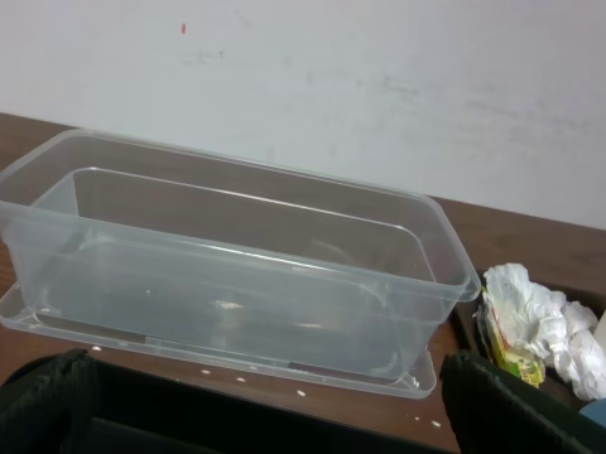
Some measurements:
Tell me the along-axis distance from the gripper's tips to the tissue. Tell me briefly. Estimated 0.201m.
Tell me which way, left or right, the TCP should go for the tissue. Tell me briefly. Should be right.
